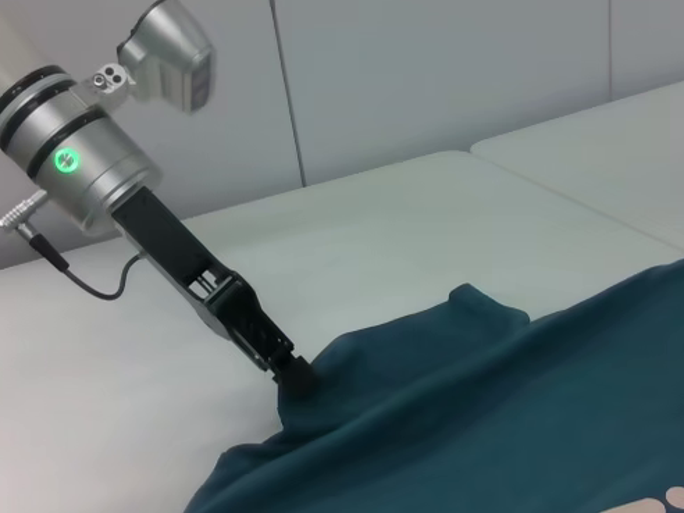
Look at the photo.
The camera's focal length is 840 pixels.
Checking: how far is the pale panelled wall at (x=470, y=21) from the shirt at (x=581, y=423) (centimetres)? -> 54.6 cm
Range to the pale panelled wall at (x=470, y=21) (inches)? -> 34.9 in
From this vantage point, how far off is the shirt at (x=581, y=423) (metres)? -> 0.458 m
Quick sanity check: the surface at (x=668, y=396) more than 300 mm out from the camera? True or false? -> True
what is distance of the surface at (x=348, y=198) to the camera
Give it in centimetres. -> 82.3 cm
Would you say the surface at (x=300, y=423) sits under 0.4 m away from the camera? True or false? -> False
